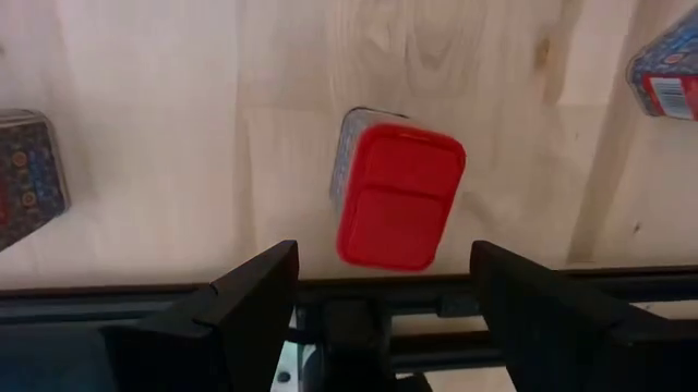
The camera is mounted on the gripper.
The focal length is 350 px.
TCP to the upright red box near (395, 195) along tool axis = 40 mm.
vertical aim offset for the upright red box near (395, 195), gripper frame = 8 mm up.
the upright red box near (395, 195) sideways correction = 7 mm right.
